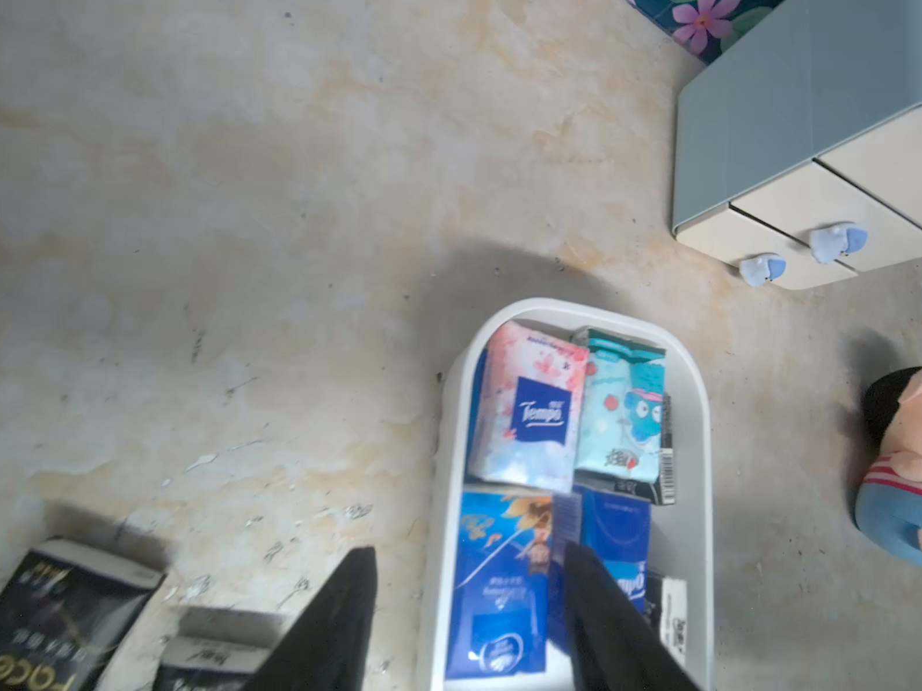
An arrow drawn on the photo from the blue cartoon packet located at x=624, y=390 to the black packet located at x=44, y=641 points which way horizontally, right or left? left
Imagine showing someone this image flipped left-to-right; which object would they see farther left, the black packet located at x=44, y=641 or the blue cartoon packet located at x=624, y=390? the blue cartoon packet
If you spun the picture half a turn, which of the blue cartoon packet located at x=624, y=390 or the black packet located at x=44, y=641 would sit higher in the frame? the black packet
